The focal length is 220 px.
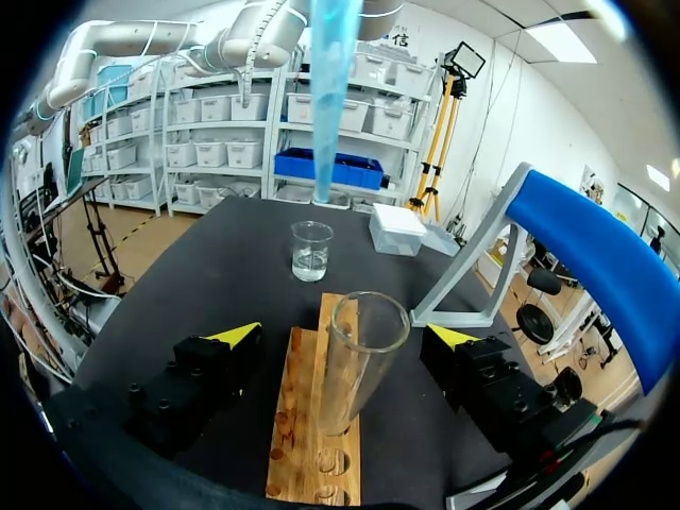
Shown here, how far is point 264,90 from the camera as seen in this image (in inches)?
65.26

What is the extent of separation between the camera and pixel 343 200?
2076mm

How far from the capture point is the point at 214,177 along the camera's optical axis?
194.2cm

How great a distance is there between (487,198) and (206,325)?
9.579 feet

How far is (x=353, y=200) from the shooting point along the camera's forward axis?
7.072 ft

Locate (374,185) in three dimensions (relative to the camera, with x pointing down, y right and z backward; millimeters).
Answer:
(-484, 230, -1670)

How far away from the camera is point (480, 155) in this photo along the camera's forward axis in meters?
2.038

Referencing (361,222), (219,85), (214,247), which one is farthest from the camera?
(219,85)

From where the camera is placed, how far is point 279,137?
1.701 meters

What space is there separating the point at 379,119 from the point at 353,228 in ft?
4.094

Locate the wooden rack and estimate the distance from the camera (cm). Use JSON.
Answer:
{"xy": [312, 424], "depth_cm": 11.8}

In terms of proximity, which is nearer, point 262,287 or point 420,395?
point 420,395

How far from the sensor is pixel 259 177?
6.480 feet

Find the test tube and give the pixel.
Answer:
(356, 362)

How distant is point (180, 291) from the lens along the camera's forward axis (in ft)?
0.930

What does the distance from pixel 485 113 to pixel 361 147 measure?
147.6cm

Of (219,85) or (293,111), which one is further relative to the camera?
(219,85)

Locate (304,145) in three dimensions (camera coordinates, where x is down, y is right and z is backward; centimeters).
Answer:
(-102.9, -40.0, -204.6)

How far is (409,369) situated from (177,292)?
1.188 ft
